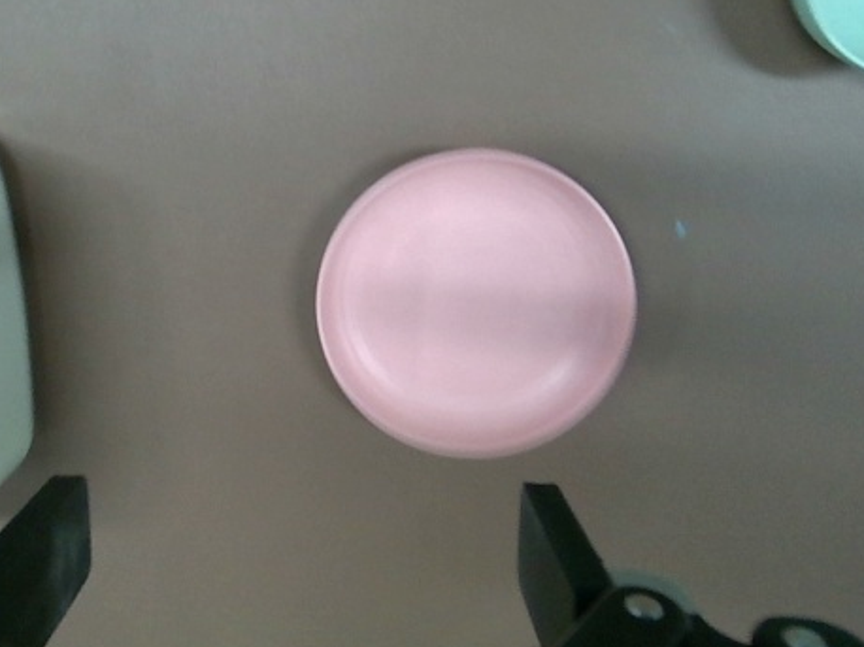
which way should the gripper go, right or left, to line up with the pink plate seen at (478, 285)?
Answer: Right.
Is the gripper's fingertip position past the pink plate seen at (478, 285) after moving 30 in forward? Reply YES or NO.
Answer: YES.
